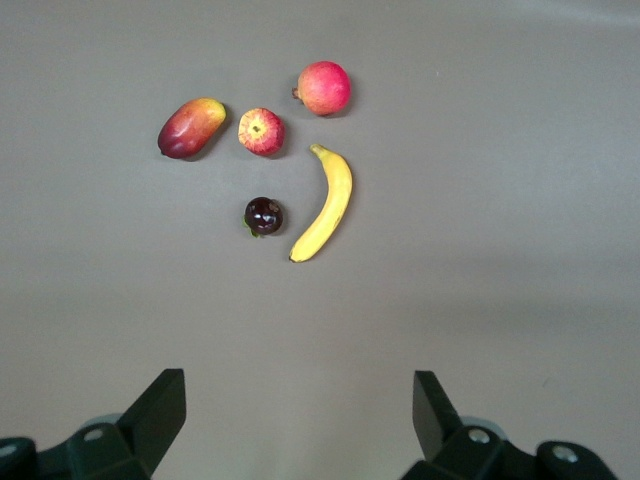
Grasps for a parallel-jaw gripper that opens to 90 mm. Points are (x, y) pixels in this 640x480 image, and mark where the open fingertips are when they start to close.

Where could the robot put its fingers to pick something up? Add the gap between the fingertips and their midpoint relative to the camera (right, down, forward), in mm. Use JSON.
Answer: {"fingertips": [[173, 109], [213, 145]], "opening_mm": 87, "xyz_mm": [-208, -187, 620]}

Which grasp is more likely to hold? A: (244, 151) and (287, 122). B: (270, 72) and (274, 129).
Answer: A

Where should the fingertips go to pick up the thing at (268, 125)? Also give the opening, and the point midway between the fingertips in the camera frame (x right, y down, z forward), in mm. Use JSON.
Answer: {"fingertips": [[248, 157], [280, 110]], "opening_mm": 88, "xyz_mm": [-91, -170, 597]}

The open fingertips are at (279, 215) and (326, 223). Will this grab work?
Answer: No

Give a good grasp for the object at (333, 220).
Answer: [[318, 205], [352, 212]]

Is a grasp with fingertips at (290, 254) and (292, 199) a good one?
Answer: No

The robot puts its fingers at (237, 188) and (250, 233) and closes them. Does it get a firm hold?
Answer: No

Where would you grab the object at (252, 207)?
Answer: [[263, 190], [269, 239]]

